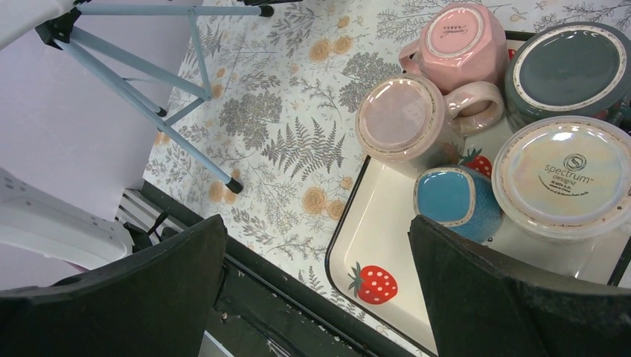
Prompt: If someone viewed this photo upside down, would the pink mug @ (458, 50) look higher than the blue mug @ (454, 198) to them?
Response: no

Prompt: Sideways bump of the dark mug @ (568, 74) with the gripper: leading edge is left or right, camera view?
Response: right

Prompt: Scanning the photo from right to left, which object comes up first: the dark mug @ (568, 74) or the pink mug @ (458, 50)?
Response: the dark mug

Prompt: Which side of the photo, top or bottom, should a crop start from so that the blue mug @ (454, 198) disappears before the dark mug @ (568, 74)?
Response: bottom

